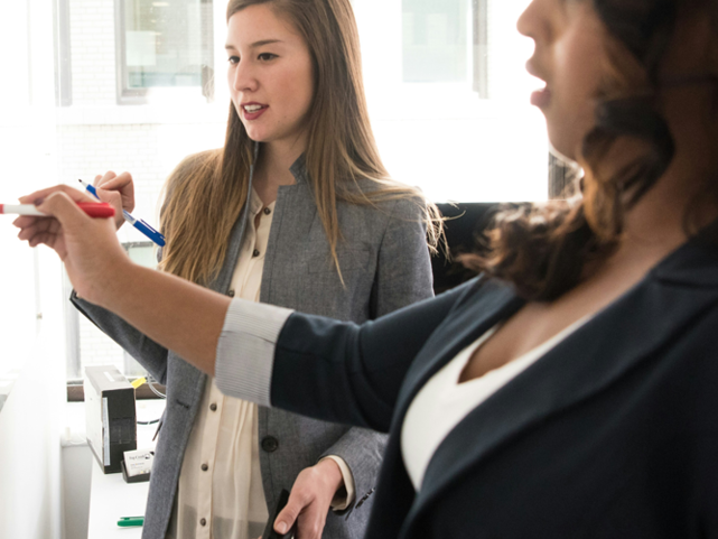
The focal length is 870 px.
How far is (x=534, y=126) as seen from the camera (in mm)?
3164

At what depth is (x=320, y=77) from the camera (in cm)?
156

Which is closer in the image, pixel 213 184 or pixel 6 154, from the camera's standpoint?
pixel 6 154

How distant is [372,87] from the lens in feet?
9.69

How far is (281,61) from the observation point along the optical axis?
153 centimetres

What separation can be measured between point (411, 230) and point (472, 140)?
1654 mm

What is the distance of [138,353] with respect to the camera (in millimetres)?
1504

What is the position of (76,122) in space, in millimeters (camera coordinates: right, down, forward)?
(-906, -471, 2696)

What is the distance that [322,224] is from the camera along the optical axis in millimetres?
1506

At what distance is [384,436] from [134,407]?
0.93m

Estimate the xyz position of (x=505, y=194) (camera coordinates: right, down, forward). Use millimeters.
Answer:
(509, -268, 3185)

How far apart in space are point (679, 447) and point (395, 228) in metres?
0.93

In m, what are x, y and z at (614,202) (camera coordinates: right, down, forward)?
(0.21, -0.06, 0.76)

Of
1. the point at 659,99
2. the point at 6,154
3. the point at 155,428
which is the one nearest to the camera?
the point at 659,99

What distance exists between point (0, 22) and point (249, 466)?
32.5 inches

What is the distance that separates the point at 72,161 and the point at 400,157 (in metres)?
1.11

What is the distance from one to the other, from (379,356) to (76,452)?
179 cm

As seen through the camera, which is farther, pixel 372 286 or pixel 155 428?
pixel 155 428

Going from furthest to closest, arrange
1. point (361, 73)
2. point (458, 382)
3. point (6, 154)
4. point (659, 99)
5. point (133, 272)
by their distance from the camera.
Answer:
point (361, 73) > point (6, 154) > point (133, 272) > point (458, 382) > point (659, 99)

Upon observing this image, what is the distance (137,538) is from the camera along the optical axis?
1.80 metres

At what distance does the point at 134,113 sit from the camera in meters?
2.75

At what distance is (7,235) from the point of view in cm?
128

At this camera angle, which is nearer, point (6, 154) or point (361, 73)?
point (6, 154)
